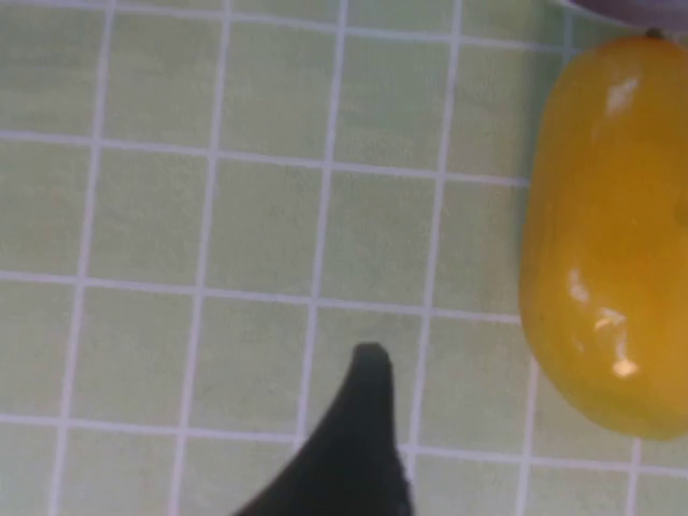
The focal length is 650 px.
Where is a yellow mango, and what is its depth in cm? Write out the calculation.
Position in the image: (603, 296)
Edge pixels: (603, 45), (603, 426)
Size in pixels = 426 − 45 = 381 px
Physical size ≈ 12.0 cm
Depth = focal length × physical size ÷ size in pixels = 650 × 12.0 ÷ 381 = 20.5 cm
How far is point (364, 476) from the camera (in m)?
0.08
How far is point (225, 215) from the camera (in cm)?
23.5
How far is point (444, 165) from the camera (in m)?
0.24
